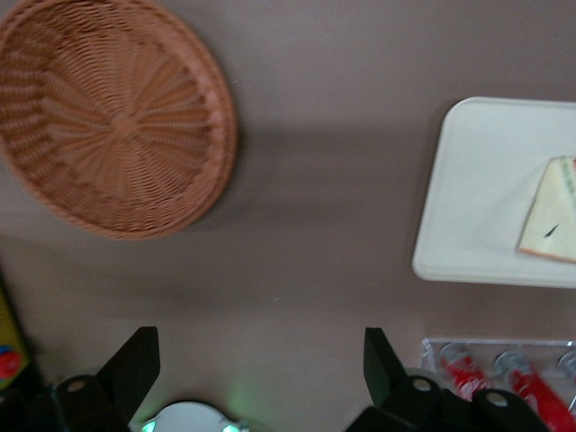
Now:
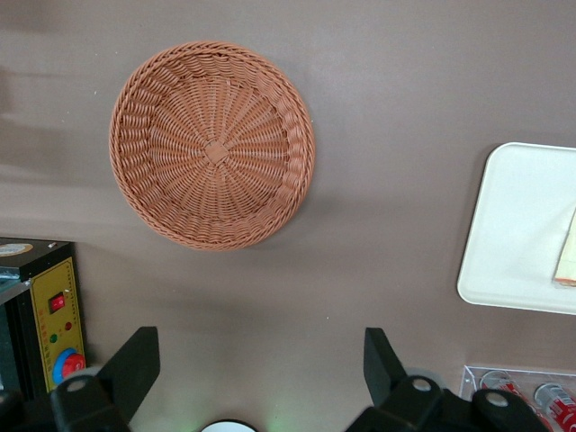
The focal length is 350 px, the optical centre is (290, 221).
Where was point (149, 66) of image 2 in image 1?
[11, 20]
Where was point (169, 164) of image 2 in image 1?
[72, 142]
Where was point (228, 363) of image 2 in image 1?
[177, 347]
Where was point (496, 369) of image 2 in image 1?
[456, 341]
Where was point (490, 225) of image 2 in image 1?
[448, 194]
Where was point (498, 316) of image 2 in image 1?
[458, 289]
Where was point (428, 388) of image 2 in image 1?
on the gripper
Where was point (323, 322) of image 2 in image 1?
[272, 304]
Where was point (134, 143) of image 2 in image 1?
[24, 119]
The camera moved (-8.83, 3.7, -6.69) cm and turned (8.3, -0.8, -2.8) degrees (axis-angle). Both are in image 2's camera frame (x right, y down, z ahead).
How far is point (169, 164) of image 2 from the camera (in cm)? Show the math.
In image 1: (72, 142)
Lens distortion: small
Corrected for the turn = (72, 142) rotated by (-8.3, 0.8, 2.8) degrees = (87, 184)
Disparity in x = 87 - 169 = -82 px
Pixels from centre = 87 - 290 = -203 px
Depth = (focal length * move right - pixels from centre * move ahead) / disparity = (350 * (-8.83) - (-203) * (-6.69)) / (-82) = (-3090.5 - 1358.07) / (-82) = -4448.57 / (-82) = 54.3 cm
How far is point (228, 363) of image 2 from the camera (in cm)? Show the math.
In image 1: (177, 347)
Lens distortion: small
Corrected for the turn = (177, 347) rotated by (-8.3, 0.8, 2.8) degrees = (168, 401)
Disparity in x = 168 - 228 = -60 px
Pixels from centre = 168 - 290 = -122 px
Depth = (focal length * move right - pixels from centre * move ahead) / disparity = (350 * (-8.83) - (-122) * (-6.69)) / (-60) = (-3090.5 - 816.18) / (-60) = -3906.68 / (-60) = 65.1 cm
